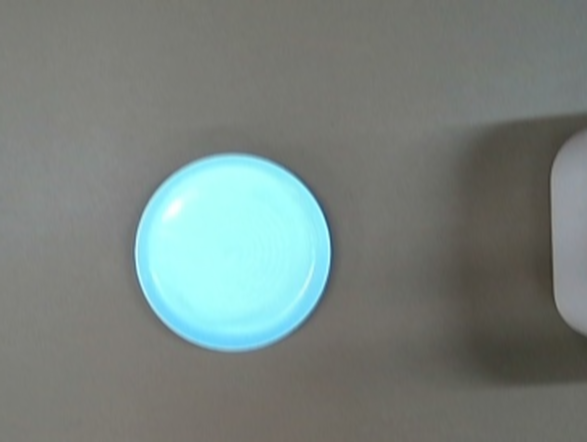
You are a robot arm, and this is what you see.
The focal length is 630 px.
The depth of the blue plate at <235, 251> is 60 centimeters.
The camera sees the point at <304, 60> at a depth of 62 centimeters.
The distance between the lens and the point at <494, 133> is 63 centimeters.
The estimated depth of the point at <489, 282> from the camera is 63 centimeters.
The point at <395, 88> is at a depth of 62 centimeters.
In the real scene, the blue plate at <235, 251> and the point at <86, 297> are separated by 15 centimeters, point to point.
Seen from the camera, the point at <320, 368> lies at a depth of 62 centimeters.
